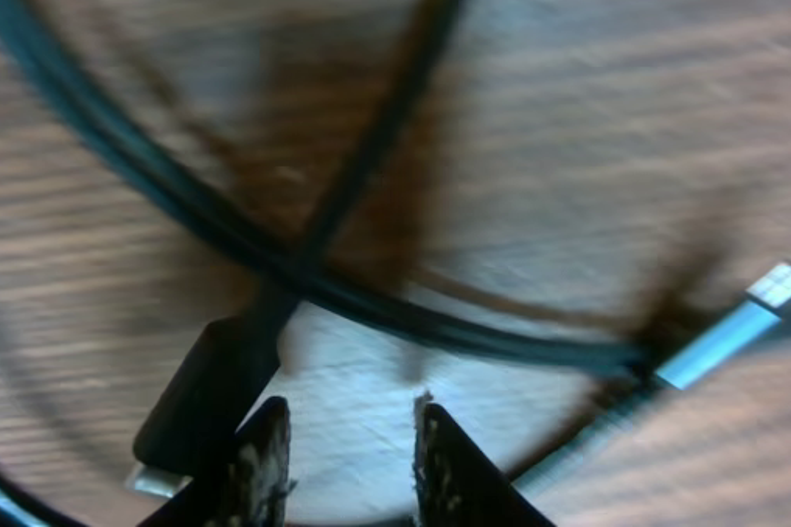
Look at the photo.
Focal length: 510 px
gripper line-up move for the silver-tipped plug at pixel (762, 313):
Right by 7.9cm, then up by 1.8cm
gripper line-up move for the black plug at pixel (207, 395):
Left by 2.6cm, then up by 1.0cm
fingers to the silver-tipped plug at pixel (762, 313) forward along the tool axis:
1.1cm
